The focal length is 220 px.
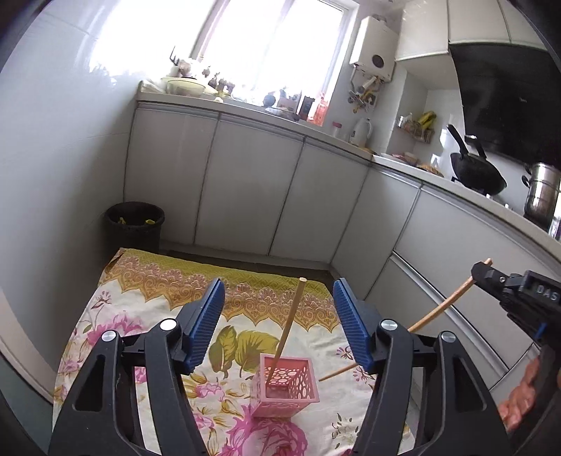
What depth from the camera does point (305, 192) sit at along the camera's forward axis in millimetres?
1065

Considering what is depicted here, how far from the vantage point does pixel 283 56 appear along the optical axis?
1.262m

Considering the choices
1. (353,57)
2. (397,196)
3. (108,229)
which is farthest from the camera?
(353,57)

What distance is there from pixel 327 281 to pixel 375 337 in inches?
48.94

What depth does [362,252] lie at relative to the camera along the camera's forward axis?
105.5 cm

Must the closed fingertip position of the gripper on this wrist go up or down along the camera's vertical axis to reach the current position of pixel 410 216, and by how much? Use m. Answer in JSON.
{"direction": "up", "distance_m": 0.090}

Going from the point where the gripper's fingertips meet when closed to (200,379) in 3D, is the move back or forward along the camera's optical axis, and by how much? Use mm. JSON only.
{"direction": "forward", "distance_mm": 147}

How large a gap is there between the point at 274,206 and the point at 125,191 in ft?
2.470

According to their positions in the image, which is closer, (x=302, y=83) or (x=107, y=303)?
(x=107, y=303)

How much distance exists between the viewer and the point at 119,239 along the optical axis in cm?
62.4

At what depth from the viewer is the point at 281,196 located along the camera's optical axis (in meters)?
1.044

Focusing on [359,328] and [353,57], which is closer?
[359,328]

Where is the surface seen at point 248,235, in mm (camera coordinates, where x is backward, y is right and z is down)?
(-1095, -165, 28)

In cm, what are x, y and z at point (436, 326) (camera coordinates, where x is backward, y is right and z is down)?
(-56.9, 55.6, 34.7)

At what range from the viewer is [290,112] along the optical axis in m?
1.269

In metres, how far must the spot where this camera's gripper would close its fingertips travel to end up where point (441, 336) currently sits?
0.095

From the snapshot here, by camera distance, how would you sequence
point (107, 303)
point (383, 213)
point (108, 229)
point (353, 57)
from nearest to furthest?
point (107, 303) < point (108, 229) < point (383, 213) < point (353, 57)

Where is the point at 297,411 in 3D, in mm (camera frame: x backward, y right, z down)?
(-237, 24, 269)

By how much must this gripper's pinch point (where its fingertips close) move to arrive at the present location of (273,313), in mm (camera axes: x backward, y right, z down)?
(-352, -17, 160)

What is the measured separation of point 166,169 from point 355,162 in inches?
36.77

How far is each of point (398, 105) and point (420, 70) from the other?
13.97 inches

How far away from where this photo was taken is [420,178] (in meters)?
0.733

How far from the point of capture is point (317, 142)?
96.8 centimetres

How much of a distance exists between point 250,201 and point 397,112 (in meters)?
1.202

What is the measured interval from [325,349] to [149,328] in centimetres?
36.6

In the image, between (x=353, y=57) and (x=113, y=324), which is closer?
(x=113, y=324)

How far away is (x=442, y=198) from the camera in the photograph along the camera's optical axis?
643 mm
